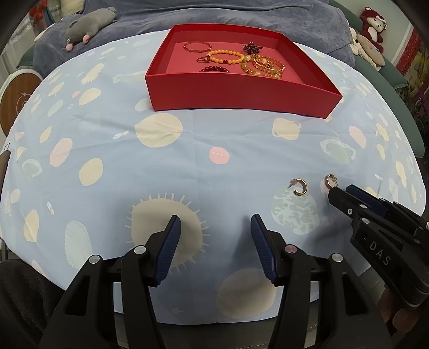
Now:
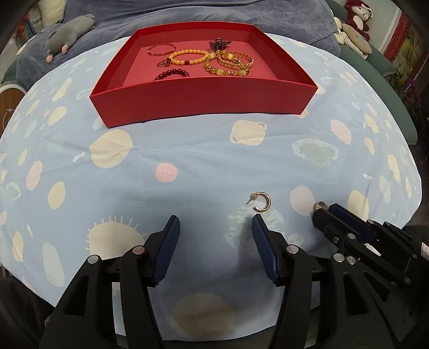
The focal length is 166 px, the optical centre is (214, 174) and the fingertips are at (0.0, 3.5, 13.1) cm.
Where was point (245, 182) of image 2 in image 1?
[286, 170]
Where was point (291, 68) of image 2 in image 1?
[317, 76]
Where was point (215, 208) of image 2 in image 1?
[263, 189]
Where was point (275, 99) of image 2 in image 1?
[308, 103]
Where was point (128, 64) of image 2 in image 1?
[169, 55]
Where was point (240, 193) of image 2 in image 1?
[281, 178]
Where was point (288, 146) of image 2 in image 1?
[317, 144]
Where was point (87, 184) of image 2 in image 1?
[131, 161]
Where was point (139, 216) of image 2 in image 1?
[191, 194]
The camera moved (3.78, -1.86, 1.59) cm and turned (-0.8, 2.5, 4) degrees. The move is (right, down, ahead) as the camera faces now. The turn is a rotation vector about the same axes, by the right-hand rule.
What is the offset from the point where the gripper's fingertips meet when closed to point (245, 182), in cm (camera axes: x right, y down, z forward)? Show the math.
In image 1: (286, 170)
Lens distortion: too large to triangulate
Estimated depth ≈ 14.2 cm
Right of the camera = (x - centre x) × depth / focal length = (245 - 214) × 14.2 / 166 = 2.7 cm
Down from the camera = (y - centre y) × depth / focal length = (182 - 174) × 14.2 / 166 = 0.7 cm
Offset = (right, down, depth) - fingertips = (2.7, 0.7, 14.2) - (0.0, 3.5, 13.1) = (2.7, -2.8, 1.1) cm
Between the fingers? no
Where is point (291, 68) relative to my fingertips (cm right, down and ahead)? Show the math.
In image 1: (317, 76)
Lens distortion: too large to triangulate
Estimated depth ≈ 17.8 cm
Right of the camera ≈ 10.6 cm
Down from the camera ≈ -14.8 cm
Offset = (right, down, depth) - fingertips = (10.6, -14.8, 17.8) - (0.0, 3.5, 13.1) = (10.6, -18.3, 4.7) cm
Between the fingers? no
